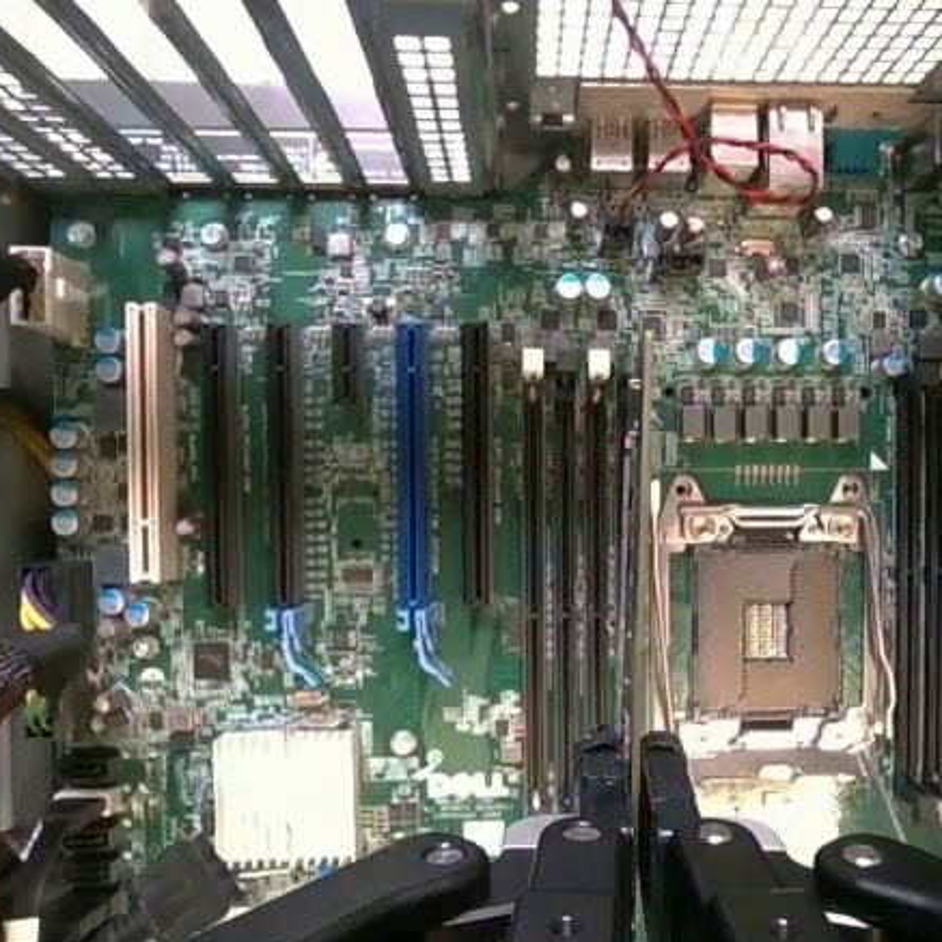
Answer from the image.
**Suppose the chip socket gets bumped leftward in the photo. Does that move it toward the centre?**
Yes

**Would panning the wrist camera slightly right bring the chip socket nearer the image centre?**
Yes

